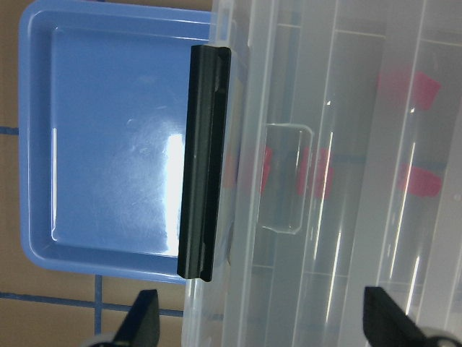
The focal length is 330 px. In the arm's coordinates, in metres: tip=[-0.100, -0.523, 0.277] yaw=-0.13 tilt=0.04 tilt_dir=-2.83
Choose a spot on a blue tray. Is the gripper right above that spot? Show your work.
Blue tray: pixel (105, 66)
Spot straight below the gripper: (251, 191)
Offset right in the picture ≈ -0.180 m
Offset up in the picture ≈ 0.159 m
Picture right, in the arm's axes = (cos(yaw), sin(yaw)) = (cos(-0.13), sin(-0.13)) = (0.992, -0.130)
Picture up, in the arm's axes = (-sin(yaw), cos(yaw)) = (0.130, 0.992)
Move = offset right × picture right + offset up × picture up = -0.180 × (0.992, -0.130) + 0.159 × (0.130, 0.992) = (-0.158, 0.181) m
New position = tip + move = (-0.100, -0.523) + (-0.158, 0.181) = (-0.258, -0.342) m
Length of the move = √((-0.158)² + 0.181²) = 0.240 m
Lined up (within 0.02 m)? 0.240 ≥ 0.02, so no
